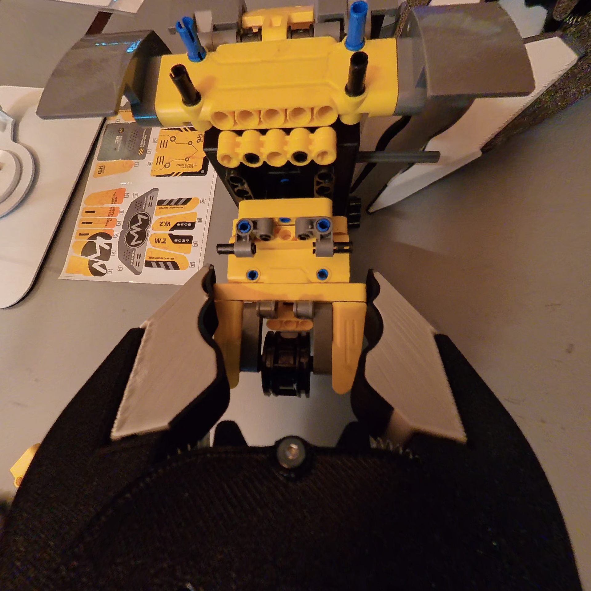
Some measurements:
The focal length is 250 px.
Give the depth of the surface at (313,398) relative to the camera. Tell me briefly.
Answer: The camera is 16.8cm from the surface at (313,398).
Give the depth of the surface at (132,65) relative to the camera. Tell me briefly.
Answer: The camera is 7.3cm from the surface at (132,65).
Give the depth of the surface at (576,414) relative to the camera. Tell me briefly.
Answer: The camera is 14.6cm from the surface at (576,414).
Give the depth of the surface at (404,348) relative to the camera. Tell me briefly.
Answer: The camera is 8.2cm from the surface at (404,348).
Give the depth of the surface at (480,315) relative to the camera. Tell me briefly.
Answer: The camera is 16.4cm from the surface at (480,315).
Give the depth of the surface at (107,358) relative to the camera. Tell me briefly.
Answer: The camera is 7.5cm from the surface at (107,358).
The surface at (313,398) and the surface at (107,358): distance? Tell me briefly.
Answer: That's roughly 12.6cm.
